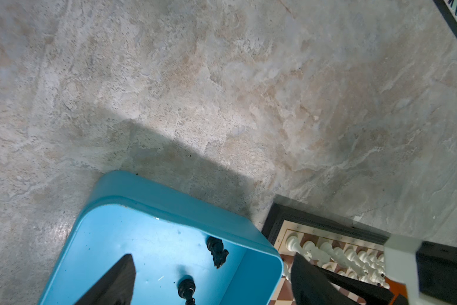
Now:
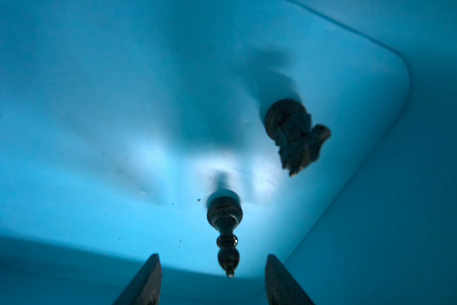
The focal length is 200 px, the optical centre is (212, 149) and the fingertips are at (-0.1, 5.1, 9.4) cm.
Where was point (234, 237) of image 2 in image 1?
[193, 299]
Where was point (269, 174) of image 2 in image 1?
[207, 265]
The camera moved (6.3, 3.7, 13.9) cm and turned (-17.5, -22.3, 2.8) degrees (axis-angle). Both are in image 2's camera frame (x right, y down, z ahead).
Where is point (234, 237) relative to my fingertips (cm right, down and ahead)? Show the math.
Match in image 1: (193, 299)
Lens distortion: small
Without the rotation = (193, 299) rotated by (17.5, 22.3, -2.8) degrees = (275, 222)
Disparity in x = 275 - 234 = 41 px
Pixels from centre = 275 - 212 = 63 px
Depth = (focal length * move right - pixels from centre * move ahead) / disparity = (200 * 6.3 - 63 * 13.9) / 41 = (1260 - 875.7) / 41 = 384.3 / 41 = 9.4 cm
Right of the camera ≈ 1.0 cm
Down from the camera ≈ 3.9 cm
From the fingertips = (right, down, depth) - fingertips = (1.0, 3.9, 9.4) - (-0.1, 5.1, 9.4) = (1.1, -1.2, 0.0) cm
Would closing now pinch that exact spot? maybe
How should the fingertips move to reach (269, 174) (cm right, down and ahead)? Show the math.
Match in image 1: (207, 265)
Lens distortion: small, but non-square pixels can throw off triangulation
Depth by eye ≈ 10.2 cm
Right of the camera = (x - centre x) * depth / focal length = (269 - 212) * 10.2 / 200 = 2.9 cm
Down from the camera = (y - centre y) * depth / focal length = (174 - 149) * 10.2 / 200 = 1.3 cm
From the fingertips = (right, down, depth) - fingertips = (2.9, 1.3, 10.2) - (-0.1, 5.1, 9.4) = (3.0, -3.8, 0.8) cm
Would closing now pinch that exact spot? no
